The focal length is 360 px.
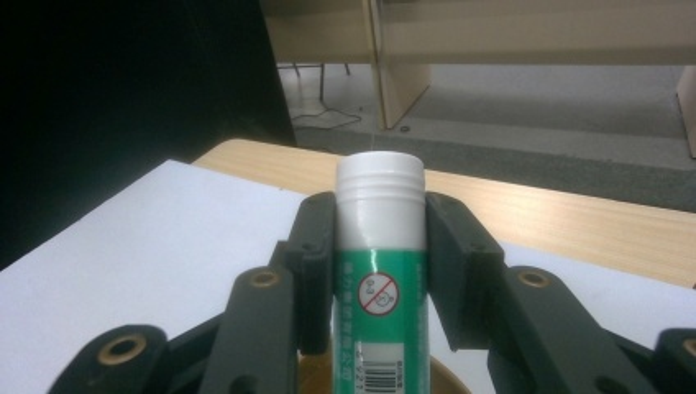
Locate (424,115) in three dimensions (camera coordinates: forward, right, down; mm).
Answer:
(1816, 397, -421)

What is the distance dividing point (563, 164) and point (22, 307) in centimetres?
153.3

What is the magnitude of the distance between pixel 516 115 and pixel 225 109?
4.303 ft

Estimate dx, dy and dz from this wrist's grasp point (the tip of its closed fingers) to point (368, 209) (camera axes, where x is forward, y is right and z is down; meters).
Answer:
(-0.030, -0.004, -0.006)

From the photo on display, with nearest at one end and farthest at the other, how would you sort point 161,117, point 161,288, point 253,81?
point 161,288 → point 161,117 → point 253,81

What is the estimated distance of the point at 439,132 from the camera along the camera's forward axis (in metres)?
1.674

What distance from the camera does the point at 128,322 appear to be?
26.4 cm

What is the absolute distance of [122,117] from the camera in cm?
89.4

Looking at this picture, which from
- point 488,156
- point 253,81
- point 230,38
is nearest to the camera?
point 230,38

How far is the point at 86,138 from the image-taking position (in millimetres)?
833

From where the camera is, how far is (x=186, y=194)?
1.288 feet

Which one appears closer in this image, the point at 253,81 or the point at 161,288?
the point at 161,288

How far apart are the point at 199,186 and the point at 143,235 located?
80 millimetres

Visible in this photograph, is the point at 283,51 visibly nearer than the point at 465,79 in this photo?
Yes

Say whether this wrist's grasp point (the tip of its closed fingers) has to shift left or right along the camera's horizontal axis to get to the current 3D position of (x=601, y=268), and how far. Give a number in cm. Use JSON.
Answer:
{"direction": "right", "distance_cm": 15.8}

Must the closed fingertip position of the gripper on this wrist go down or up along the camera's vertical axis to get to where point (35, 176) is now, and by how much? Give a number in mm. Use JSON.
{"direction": "up", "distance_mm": 55}

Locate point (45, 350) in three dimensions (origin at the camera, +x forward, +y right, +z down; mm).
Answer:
(257, -219, 111)

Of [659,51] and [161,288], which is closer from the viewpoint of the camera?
[161,288]

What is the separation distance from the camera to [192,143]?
107.5cm

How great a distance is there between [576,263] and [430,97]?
1.859 meters

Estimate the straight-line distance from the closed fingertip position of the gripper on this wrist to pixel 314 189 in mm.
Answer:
281

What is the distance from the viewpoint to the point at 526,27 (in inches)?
50.47

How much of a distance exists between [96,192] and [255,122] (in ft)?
1.793

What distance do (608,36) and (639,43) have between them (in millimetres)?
93

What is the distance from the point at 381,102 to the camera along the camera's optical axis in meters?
1.683

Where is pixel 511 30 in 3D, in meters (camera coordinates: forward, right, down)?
(1.307, 0.608, -0.621)

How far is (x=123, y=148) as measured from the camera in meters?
0.910
